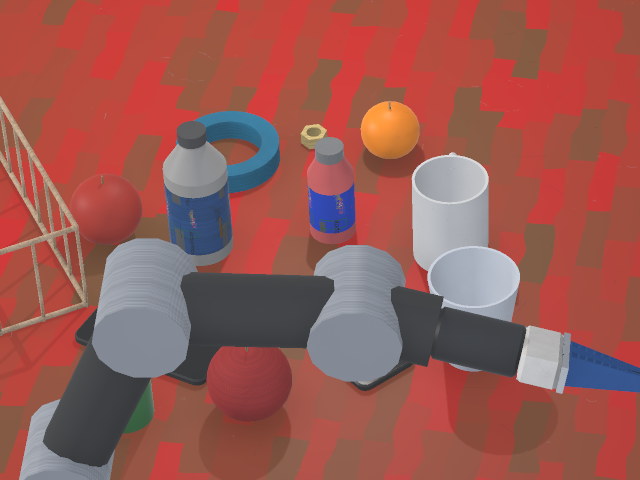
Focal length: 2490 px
The scene depth at the mug @ <448, 206> is 2.5 m.
The estimated depth of the nut @ <312, 135> from the camera is 2.8 m.
Looking through the camera, point <222, 265> is about 2.6 m away.
The offset in depth of point <225, 93> relative to point <129, 385> is 0.7 m.
As far as I can tell, the bottle @ <331, 193> is 2.6 m from the camera.
The distance of the nut @ <312, 135> from the bottle @ <331, 193> is about 0.2 m.
Relative to the camera, point <471, 332> sits at a depth of 2.1 m.
The actual distance between point <222, 265> and point <120, 66> is close to 0.4 m.
